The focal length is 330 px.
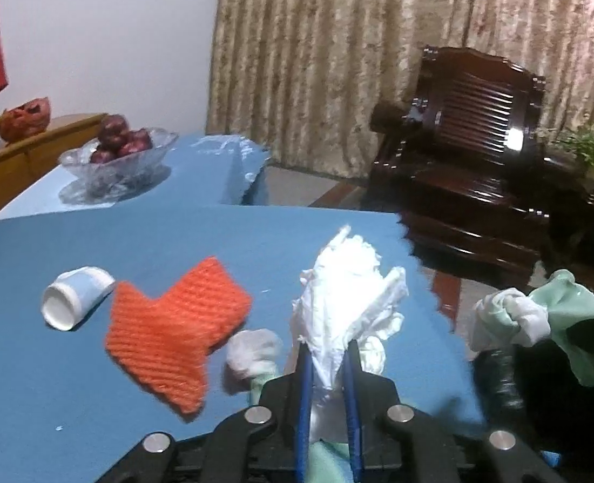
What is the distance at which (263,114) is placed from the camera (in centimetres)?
226.2

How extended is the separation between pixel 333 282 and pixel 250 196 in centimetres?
93.9

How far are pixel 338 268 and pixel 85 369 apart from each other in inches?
10.82

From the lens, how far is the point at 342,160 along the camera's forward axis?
7.187ft

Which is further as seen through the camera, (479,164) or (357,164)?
(357,164)

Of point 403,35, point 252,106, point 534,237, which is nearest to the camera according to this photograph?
point 534,237

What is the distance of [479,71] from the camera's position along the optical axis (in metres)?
1.422

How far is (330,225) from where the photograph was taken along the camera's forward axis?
1.599 ft

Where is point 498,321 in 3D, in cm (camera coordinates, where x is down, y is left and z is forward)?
(3.7, -9.5, 13.2)

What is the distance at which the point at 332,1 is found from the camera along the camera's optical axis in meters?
1.732

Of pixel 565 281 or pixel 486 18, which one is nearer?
pixel 565 281

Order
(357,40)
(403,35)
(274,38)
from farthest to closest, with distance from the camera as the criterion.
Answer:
(274,38), (357,40), (403,35)

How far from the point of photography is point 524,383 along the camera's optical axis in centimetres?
21.6

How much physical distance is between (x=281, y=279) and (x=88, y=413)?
258 millimetres

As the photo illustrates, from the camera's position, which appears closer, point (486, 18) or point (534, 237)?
point (534, 237)

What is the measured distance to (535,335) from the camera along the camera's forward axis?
0.125m

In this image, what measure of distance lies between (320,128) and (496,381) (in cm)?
212.1

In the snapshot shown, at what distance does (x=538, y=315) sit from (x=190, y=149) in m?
0.902

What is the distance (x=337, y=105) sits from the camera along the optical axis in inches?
80.46

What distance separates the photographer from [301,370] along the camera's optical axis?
9.6 centimetres

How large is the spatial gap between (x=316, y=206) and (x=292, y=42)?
117.7 centimetres

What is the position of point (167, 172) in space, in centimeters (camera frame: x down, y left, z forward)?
(-16.2, 29.8, 71.0)

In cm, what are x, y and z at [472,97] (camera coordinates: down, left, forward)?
(-79.5, -91.8, 147.4)
